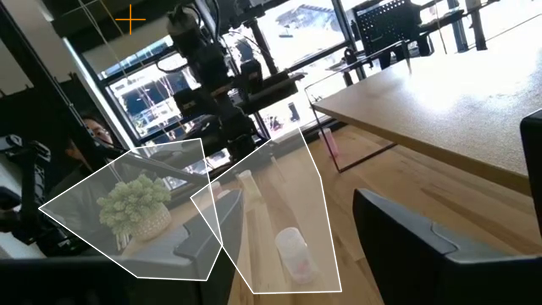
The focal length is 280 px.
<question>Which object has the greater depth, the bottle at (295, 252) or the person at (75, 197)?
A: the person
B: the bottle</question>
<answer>A</answer>
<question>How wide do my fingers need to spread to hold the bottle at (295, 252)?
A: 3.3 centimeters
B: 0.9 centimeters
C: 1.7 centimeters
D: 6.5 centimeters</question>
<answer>A</answer>
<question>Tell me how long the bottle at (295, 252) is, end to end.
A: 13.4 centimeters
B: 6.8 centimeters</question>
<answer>B</answer>
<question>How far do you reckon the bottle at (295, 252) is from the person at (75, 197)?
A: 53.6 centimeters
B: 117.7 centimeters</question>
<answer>B</answer>
